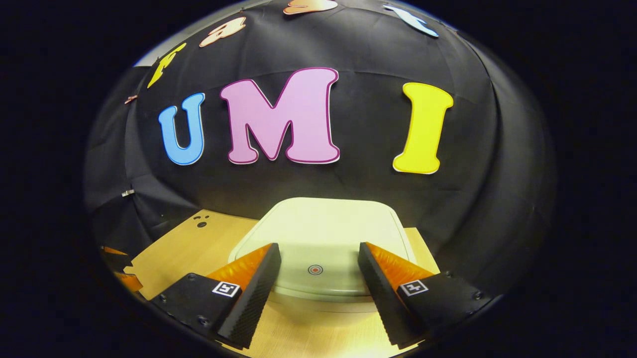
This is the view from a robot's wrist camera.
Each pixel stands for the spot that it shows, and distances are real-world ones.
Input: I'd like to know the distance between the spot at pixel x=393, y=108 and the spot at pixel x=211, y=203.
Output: 0.821 m
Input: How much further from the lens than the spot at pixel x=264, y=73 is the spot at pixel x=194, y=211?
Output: 0.372 m
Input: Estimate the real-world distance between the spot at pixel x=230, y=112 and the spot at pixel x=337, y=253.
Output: 0.484 m
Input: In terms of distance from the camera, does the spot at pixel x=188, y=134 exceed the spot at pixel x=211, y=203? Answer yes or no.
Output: no
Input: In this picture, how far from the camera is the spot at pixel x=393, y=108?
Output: 0.321 m
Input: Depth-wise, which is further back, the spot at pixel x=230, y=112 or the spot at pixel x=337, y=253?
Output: the spot at pixel x=230, y=112
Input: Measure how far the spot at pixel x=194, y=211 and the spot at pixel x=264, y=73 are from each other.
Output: 0.846 m
